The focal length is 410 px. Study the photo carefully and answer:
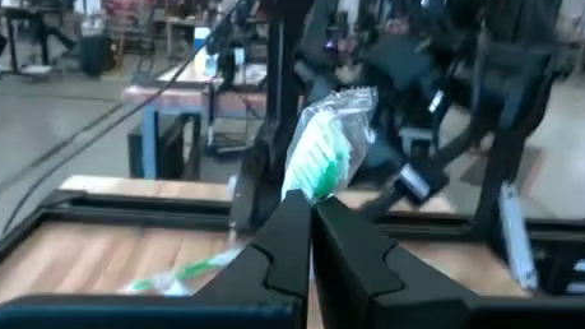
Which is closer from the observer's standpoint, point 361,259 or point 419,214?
point 361,259

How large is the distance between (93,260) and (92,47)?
15.344 feet

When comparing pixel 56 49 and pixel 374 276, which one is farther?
pixel 56 49

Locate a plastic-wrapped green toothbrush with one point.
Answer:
[324, 148]

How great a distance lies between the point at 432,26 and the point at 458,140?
0.107 meters

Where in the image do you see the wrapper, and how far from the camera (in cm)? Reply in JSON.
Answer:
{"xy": [307, 188], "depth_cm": 10.3}

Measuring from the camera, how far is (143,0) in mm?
4454

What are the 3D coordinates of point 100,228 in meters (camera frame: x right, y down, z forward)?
(-0.313, 0.104, 0.656)

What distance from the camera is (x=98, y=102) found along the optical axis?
13.514 feet

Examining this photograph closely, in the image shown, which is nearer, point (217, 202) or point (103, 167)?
point (217, 202)

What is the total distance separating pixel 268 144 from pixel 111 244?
283 millimetres

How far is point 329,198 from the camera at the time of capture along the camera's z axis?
102 mm

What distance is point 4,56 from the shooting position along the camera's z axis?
436.3 cm

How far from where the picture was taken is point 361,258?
7.1 centimetres

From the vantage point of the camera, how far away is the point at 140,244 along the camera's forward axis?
0.626 meters

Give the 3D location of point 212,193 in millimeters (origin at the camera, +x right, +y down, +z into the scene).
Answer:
(-153, 54, 779)

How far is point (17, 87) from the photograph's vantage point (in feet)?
15.051

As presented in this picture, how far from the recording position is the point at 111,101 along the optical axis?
412.3cm

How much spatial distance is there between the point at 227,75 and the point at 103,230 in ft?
3.837
